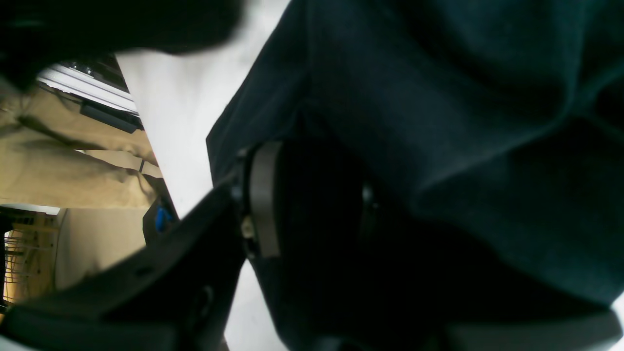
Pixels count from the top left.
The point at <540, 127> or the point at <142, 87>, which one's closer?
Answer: point at <540, 127>
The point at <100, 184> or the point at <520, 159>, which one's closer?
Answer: point at <520, 159>
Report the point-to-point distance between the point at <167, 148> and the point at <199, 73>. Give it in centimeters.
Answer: 7.6
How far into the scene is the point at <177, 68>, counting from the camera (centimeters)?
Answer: 27.1
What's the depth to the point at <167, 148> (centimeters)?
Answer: 24.8
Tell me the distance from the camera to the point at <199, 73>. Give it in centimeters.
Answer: 24.6
